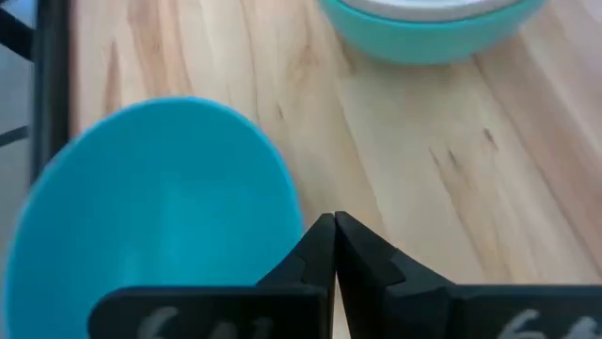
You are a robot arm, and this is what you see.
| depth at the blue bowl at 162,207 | 19 cm |
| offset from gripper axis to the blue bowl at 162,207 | left: 10 cm; down: 3 cm |
